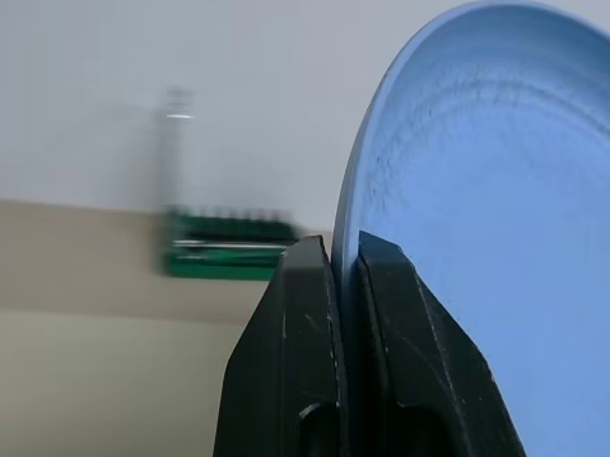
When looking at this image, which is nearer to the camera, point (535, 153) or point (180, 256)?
point (535, 153)

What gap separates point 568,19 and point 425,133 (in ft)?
0.217

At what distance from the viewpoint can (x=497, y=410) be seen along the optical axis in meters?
0.063

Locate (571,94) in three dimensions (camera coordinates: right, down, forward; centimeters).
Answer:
(9.3, -4.7, 17.5)

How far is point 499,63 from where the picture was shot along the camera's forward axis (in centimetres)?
15.7

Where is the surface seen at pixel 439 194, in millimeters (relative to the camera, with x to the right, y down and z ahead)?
(37, -10, 139)

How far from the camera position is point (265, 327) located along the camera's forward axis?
69 millimetres

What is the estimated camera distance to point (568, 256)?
0.158 meters

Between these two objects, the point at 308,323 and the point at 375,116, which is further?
the point at 375,116

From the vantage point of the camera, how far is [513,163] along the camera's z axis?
0.158m

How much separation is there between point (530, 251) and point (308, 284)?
3.94 inches

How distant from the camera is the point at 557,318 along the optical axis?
14.5 cm

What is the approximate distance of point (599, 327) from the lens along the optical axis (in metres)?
0.153

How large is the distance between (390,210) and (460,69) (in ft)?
0.178

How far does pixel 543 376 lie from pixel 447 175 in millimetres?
59

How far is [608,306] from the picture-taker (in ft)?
0.523

